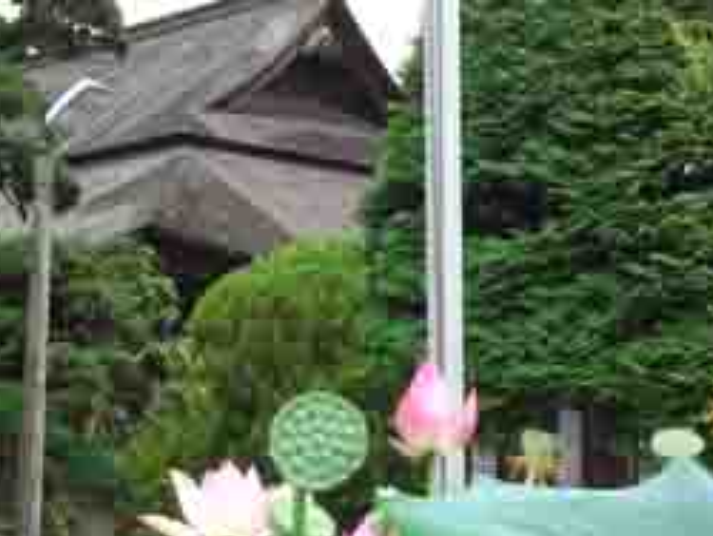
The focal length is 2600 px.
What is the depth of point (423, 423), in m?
3.769
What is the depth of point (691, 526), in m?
2.805
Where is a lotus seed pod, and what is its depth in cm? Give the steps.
Pixel: (320, 440)
Edge pixels: (275, 463), (363, 417)
Size in the image = sqrt((363 - 275)^2 + (463 - 417)^2) = 99 px
Physical size ≈ 9.4 cm
Distance from the camera = focal length * physical size / size in the image = 2600 * 9.4 / 99 = 246.9 cm
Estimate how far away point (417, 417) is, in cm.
376.4
